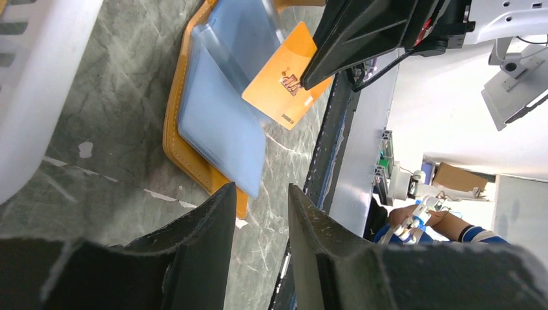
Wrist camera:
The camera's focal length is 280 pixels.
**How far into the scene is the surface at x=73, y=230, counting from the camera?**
0.120 metres

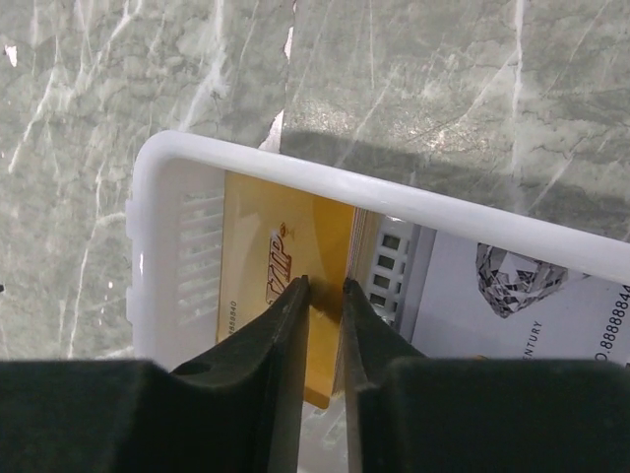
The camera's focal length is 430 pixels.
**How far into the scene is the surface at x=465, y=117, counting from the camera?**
0.129 metres

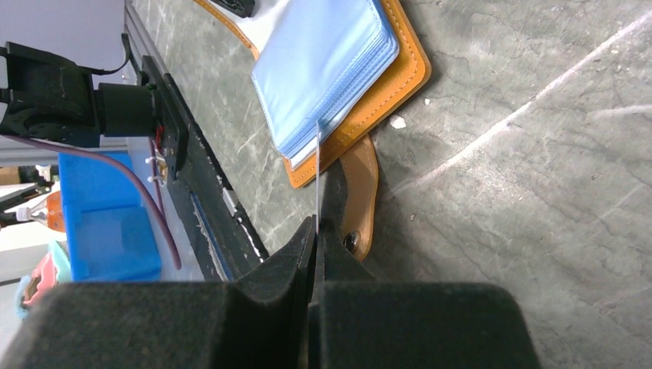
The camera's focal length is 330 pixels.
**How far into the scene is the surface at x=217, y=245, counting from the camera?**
0.309 metres

